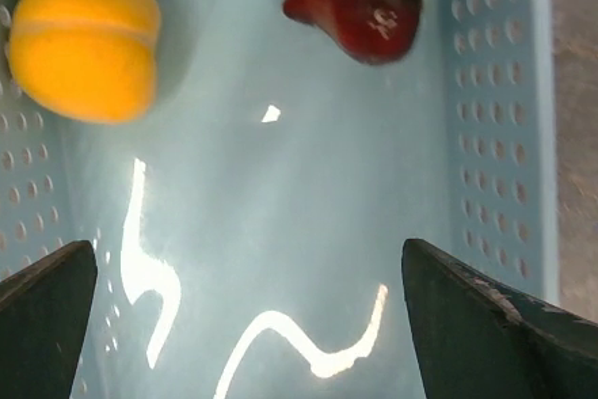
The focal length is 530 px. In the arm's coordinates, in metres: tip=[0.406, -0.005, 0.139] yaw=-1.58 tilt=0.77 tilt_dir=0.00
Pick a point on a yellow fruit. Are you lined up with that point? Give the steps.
Yellow fruit: pixel (84, 34)
Going straight down, the gripper lands at: (250, 196)
Offset right in the image ≈ -0.061 m
Offset up in the image ≈ 0.069 m
Image right, in the arm's axes = (cos(yaw), sin(yaw)) = (cos(-1.58), sin(-1.58)) = (-0.009, -1.000)
Image up, in the arm's axes = (-sin(yaw), cos(yaw)) = (1.000, -0.009)
Move = offset right × image right + offset up × image up = -0.061 × (-0.009, -1.000) + 0.069 × (1.000, -0.009) = (0.070, 0.060) m
Target = tip + move = (0.406, -0.005) + (0.070, 0.060) = (0.476, 0.055) m
Distance to move = √(0.070² + 0.060²) = 0.092 m
Lined up (within 0.02 m)? 0.092 ≥ 0.02, so no
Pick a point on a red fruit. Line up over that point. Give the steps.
Red fruit: pixel (364, 0)
Going straight down, the gripper lands at: (250, 196)
Offset right in the image ≈ 0.046 m
Offset up in the image ≈ 0.083 m
Image right, in the arm's axes = (cos(yaw), sin(yaw)) = (cos(-1.58), sin(-1.58)) = (-0.009, -1.000)
Image up, in the arm's axes = (-sin(yaw), cos(yaw)) = (1.000, -0.009)
Move = offset right × image right + offset up × image up = 0.046 × (-0.009, -1.000) + 0.083 × (1.000, -0.009) = (0.083, -0.047) m
Target = tip + move = (0.406, -0.005) + (0.083, -0.047) = (0.489, -0.052) m
Distance to move = √(0.083² + (-0.047)²) = 0.095 m
Lined up already (within 0.02 m)? 0.095 ≥ 0.02, so no
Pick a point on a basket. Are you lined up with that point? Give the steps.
Basket: pixel (247, 380)
Going straight down, the gripper lands at: (250, 196)
Offset right in the image ≈ -0.002 m
Offset up in the image ≈ -0.100 m
Image right, in the arm's axes = (cos(yaw), sin(yaw)) = (cos(-1.58), sin(-1.58)) = (-0.009, -1.000)
Image up, in the arm's axes = (-sin(yaw), cos(yaw)) = (1.000, -0.009)
Move = offset right × image right + offset up × image up = -0.002 × (-0.009, -1.000) + (-0.100) × (1.000, -0.009) = (-0.100, 0.003) m
Target = tip + move = (0.406, -0.005) + (-0.100, 0.003) = (0.306, -0.002) m
Distance to move = √((-0.100)² + 0.003²) = 0.100 m
Lined up (within 0.02 m)? 0.100 ≥ 0.02, so no
